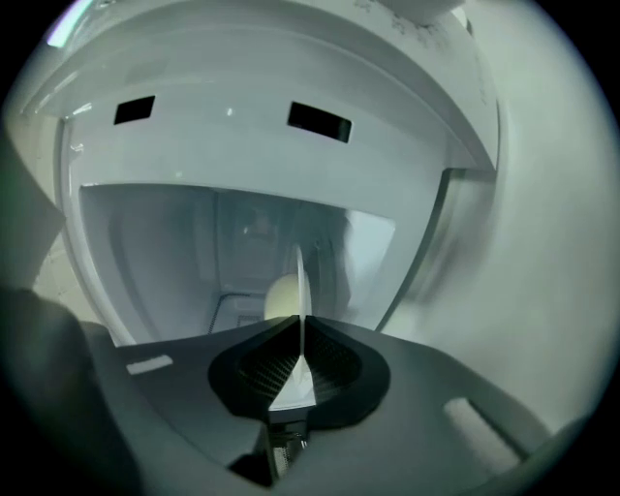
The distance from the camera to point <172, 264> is 17 centimeters.
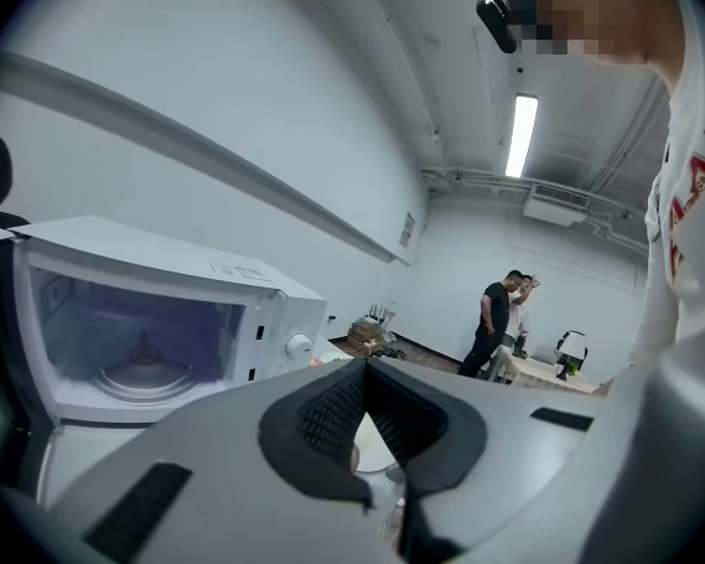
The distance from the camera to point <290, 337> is 28 centimeters.
